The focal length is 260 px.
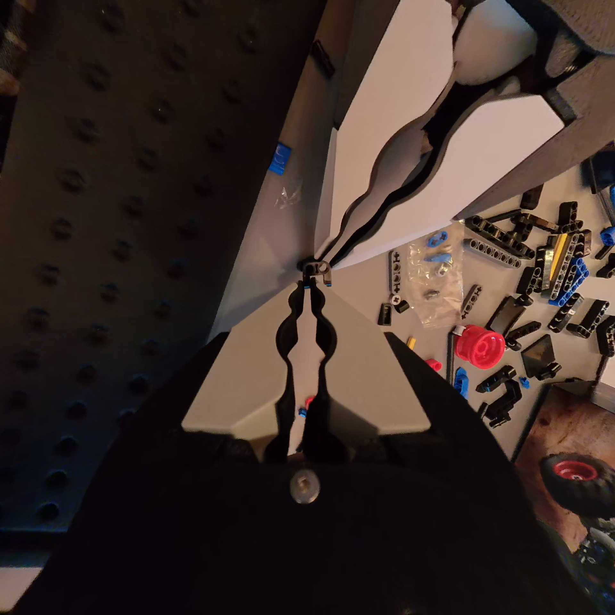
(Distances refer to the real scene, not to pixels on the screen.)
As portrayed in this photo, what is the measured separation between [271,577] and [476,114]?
0.425 ft

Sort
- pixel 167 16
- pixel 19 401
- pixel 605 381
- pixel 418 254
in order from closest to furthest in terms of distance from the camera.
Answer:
pixel 167 16, pixel 19 401, pixel 418 254, pixel 605 381

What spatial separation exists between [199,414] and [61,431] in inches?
4.97

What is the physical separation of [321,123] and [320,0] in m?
0.047

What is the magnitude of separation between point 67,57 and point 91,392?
5.76 inches

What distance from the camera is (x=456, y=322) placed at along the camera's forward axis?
0.669 ft

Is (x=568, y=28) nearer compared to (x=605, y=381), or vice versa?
(x=568, y=28)

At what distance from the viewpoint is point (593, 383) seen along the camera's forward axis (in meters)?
0.257

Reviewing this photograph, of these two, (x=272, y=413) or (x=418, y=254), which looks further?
(x=418, y=254)

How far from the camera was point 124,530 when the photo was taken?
0.043 meters

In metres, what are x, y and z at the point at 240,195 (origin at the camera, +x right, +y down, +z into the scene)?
(-0.034, -0.057, 0.131)

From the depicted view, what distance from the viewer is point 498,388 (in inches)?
9.55

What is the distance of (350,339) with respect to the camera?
9.2 cm

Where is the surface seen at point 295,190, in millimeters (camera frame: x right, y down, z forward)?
(-7, -70, 154)

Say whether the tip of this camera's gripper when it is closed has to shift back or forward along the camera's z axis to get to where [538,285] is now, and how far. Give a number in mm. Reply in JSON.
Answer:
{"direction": "forward", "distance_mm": 64}

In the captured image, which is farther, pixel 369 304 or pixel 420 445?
pixel 369 304

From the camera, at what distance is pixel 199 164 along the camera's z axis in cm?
12.1

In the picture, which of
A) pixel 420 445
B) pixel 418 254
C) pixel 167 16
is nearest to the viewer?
pixel 420 445

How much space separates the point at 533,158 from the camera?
88mm

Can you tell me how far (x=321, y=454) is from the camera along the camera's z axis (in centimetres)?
20.1

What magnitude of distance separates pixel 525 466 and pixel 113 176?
1.314 feet

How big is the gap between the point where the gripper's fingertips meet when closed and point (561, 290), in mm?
231

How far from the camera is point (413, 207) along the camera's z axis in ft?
0.356

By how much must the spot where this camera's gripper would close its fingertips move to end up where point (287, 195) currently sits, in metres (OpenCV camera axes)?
(-0.012, -0.052, 0.001)

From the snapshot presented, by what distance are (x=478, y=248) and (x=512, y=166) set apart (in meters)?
0.111

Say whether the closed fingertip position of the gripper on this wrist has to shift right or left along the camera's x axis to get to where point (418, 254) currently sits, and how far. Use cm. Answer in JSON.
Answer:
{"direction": "right", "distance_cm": 7.8}

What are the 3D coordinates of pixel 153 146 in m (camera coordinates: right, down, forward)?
(-0.068, -0.071, 0.115)
